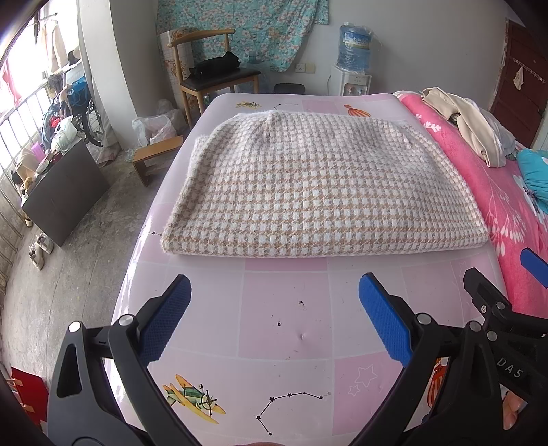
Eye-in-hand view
[request] what depth is the spot at (x=146, y=197) at
[A] 2659 mm [B] 965 mm [C] 1602 mm
[reply] B
[request] Please tell me the depth of the spot at (x=287, y=61) as seen from the camera.
[A] 2128 mm [B] 1312 mm
[reply] B
[request] Taking the spot at (x=407, y=221) as the reference, how far behind it is the spot at (x=96, y=199) in depth?
[A] 1385 mm [B] 742 mm [C] 4831 mm [D] 2587 mm
[reply] B
